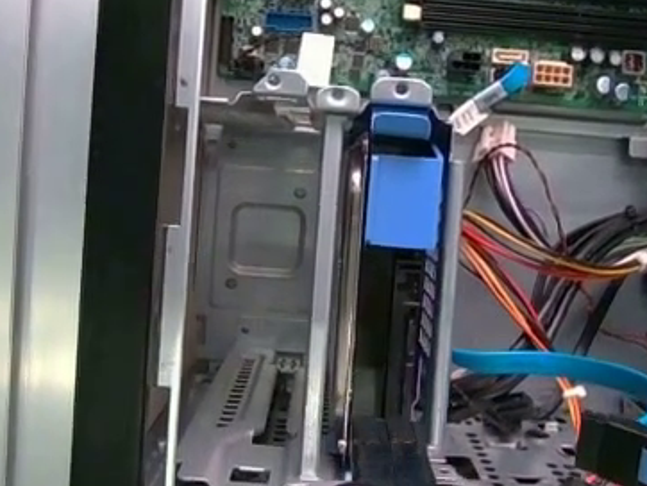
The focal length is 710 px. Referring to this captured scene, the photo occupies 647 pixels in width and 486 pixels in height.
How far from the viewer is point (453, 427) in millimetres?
322

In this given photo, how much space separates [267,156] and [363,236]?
6.17 inches

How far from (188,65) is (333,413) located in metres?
0.109

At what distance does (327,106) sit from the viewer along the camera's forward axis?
19.7 cm

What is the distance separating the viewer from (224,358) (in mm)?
343

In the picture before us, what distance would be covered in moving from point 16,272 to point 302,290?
14.7cm

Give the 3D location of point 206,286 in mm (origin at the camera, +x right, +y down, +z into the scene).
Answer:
(-59, 21, 359)

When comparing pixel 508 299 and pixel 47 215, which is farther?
pixel 47 215

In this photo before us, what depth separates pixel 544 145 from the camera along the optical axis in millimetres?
347

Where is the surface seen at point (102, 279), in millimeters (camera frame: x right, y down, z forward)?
(-58, 9, 187)

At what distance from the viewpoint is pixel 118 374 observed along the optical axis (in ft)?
0.624

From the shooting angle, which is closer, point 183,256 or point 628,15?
point 183,256

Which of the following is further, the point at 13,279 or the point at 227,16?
the point at 13,279

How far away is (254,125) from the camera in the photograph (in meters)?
0.333

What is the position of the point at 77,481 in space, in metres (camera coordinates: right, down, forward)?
(-0.065, 0.063, 0.193)

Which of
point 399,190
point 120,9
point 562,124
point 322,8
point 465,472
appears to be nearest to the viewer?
point 120,9

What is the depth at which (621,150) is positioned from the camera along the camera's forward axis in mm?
348

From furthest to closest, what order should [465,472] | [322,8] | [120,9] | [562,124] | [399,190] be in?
1. [562,124]
2. [322,8]
3. [465,472]
4. [399,190]
5. [120,9]

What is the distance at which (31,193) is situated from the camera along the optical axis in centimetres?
36.1

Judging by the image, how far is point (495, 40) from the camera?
330 mm

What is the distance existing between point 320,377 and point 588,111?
0.212m

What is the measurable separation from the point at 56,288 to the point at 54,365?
40 mm
